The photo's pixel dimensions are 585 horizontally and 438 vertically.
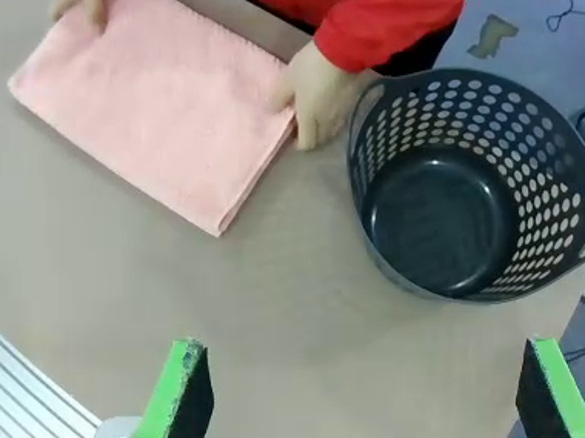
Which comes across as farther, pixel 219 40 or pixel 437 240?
pixel 219 40

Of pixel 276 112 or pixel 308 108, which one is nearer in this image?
pixel 308 108

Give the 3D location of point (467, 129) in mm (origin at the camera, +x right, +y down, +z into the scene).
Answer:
(211, -109, 644)

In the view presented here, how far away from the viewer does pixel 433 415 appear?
25.42 inches

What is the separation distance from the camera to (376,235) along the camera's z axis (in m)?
0.70

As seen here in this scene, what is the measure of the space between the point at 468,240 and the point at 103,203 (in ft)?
1.60

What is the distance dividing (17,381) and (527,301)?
79.7 cm

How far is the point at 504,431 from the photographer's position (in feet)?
2.09

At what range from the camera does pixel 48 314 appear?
2.296 ft

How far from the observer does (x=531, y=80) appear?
68.97 inches

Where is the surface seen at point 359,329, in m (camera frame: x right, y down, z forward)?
(0.082, 0.138, 0.677)

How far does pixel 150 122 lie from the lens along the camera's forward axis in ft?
2.41

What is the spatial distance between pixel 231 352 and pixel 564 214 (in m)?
0.43

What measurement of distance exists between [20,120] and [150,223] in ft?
0.91

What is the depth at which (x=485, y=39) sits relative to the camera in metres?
1.80

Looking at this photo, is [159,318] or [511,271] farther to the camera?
[159,318]

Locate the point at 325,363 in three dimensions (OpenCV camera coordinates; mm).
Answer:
(39, 179, 669)

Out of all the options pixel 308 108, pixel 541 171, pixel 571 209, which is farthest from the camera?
pixel 308 108

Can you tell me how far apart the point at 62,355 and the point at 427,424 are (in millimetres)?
481

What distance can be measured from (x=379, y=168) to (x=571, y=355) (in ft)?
4.04

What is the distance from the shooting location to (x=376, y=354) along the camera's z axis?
0.67 meters

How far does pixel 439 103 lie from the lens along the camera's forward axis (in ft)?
1.94

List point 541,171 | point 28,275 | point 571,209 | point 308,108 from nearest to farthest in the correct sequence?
point 571,209 → point 541,171 → point 308,108 → point 28,275
